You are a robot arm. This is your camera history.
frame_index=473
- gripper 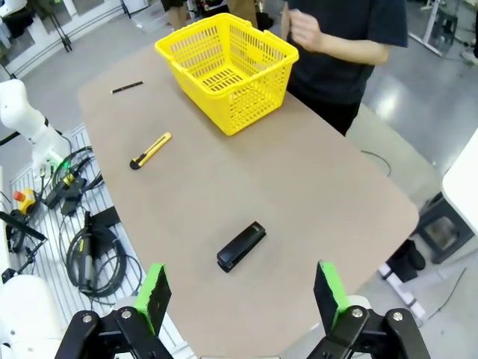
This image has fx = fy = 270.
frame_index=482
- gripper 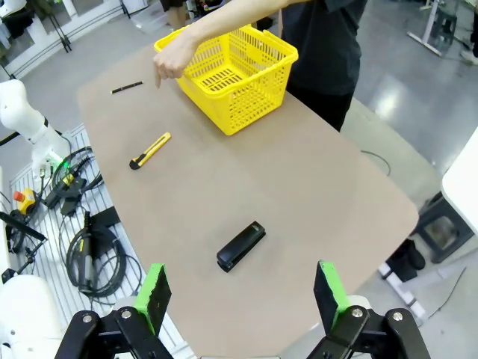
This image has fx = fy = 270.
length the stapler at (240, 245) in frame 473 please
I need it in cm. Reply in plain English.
It comes to about 11.6cm.
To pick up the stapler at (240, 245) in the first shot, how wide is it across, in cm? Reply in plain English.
About 4.1cm, judging by the image.
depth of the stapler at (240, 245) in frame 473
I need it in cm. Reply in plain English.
Its depth is about 52.7cm.
